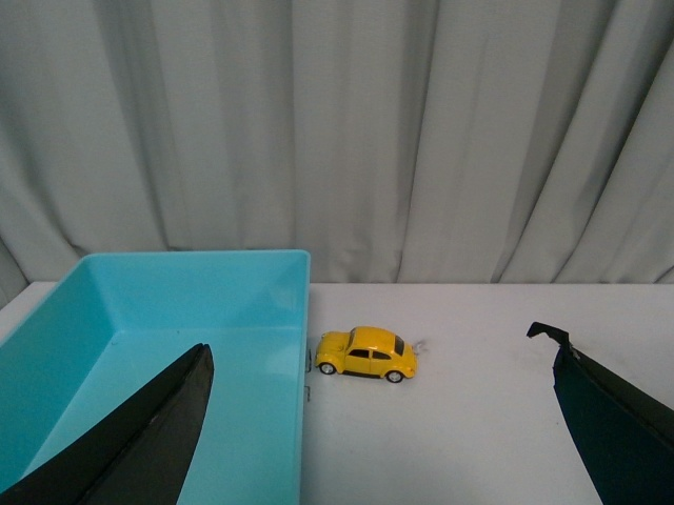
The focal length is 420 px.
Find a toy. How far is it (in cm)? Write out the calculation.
Pixel: (369, 351)
Edge pixels: (319, 346), (416, 359)
Apparent size = √((416 − 319)² + (359 − 346)²) = 98 px
Real size ≈ 10.1 cm
Distance from the camera = focal length × real size ÷ apparent size = 420 × 10.1 ÷ 98 = 43.3 cm
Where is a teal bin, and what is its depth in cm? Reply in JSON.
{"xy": [124, 312], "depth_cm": 48.5}
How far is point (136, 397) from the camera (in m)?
0.078
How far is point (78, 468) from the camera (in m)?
0.062
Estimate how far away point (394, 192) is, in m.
0.494
